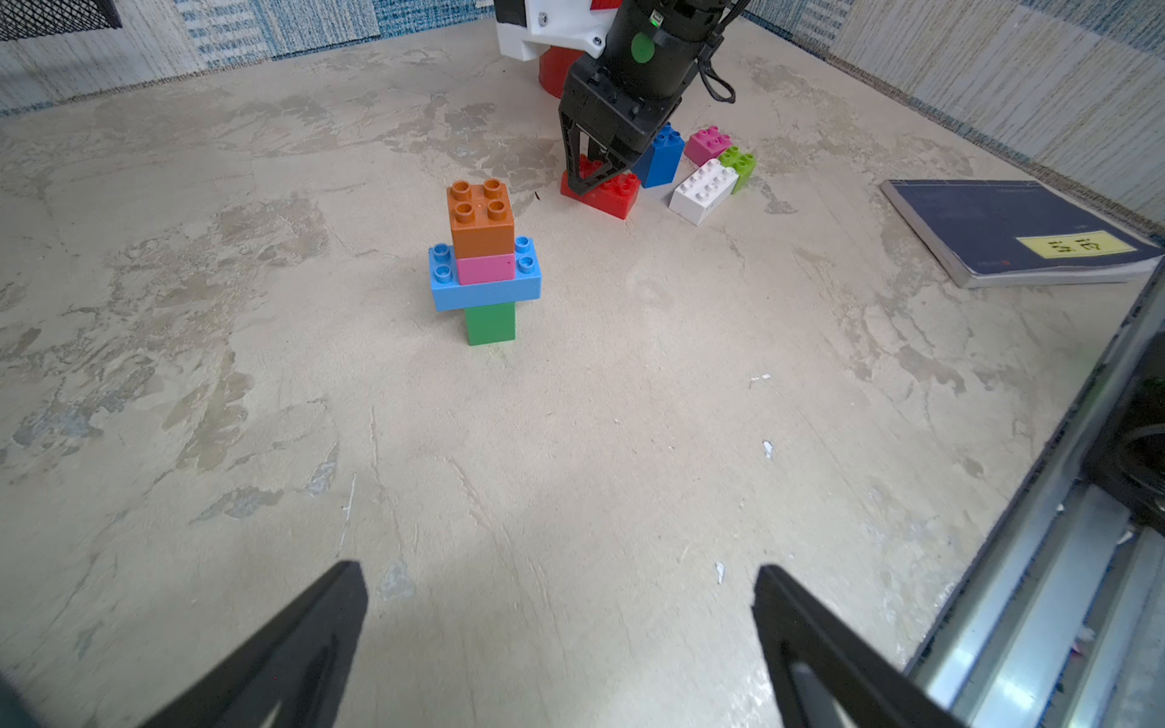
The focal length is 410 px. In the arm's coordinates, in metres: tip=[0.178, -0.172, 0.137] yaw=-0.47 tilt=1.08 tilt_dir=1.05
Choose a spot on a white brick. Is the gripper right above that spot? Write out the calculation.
White brick: at (702, 188)
Going straight down, the gripper lands at: (545, 622)
Gap right in the picture ≈ 0.129 m
Gap up in the picture ≈ 0.301 m
Picture right, in the arm's axes = (cos(yaw), sin(yaw)) = (cos(-0.47), sin(-0.47)) = (0.892, -0.453)
Picture up, in the arm's axes = (-sin(yaw), cos(yaw)) = (0.453, 0.892)
Move = gap right × picture right + gap up × picture up = 0.129 × (0.892, -0.453) + 0.301 × (0.453, 0.892) = (0.251, 0.210) m
Goal = tip + move = (0.178, -0.172) + (0.251, 0.210) = (0.429, 0.038) m
Length of the move = √(0.251² + 0.210²) = 0.327 m
Lined up (within 0.02 m)? 0.327 ≥ 0.02, so no
